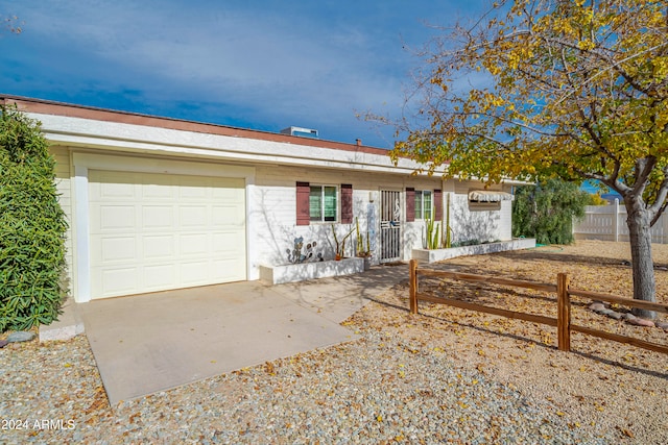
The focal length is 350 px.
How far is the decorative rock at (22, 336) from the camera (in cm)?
402.9
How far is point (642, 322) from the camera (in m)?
4.578
